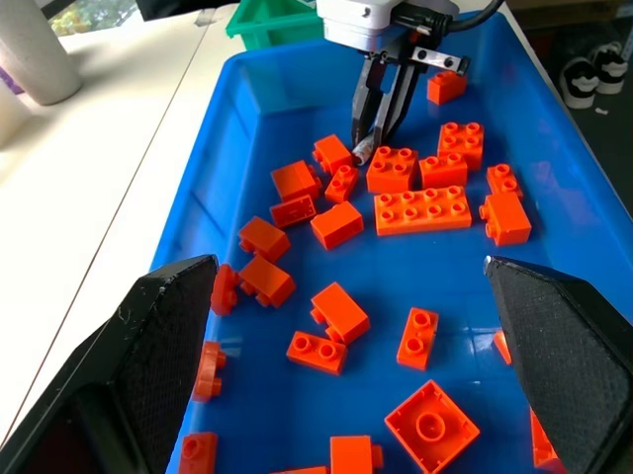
pixel (107, 171) depth estimate: 14.9 inches
distance from pixel (139, 118) to pixel (323, 284): 12.6 inches
pixel (139, 118) z-depth: 16.9 inches
